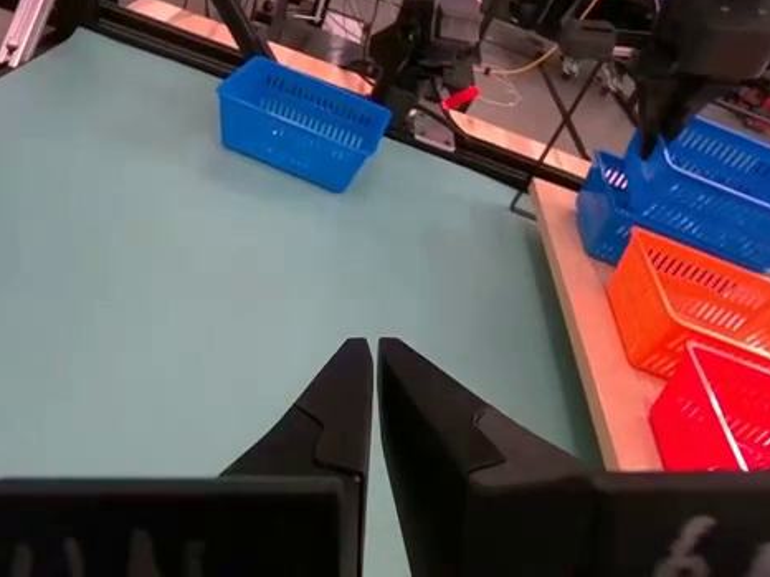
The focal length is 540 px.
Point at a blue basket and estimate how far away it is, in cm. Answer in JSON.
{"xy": [321, 138], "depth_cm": 47.4}
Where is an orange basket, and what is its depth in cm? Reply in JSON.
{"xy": [688, 296], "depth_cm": 44.0}
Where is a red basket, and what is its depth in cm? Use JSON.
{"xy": [739, 412], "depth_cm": 34.0}
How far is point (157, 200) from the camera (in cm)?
42.7
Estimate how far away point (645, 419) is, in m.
0.349
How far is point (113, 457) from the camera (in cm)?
27.2
